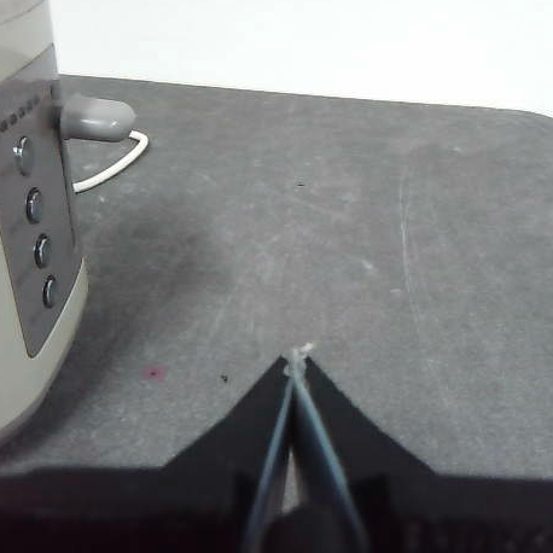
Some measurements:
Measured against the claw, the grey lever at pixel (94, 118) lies left.
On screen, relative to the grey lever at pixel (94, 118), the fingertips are lower.
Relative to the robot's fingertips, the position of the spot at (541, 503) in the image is lower.
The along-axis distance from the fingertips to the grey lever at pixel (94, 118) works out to 5 in.
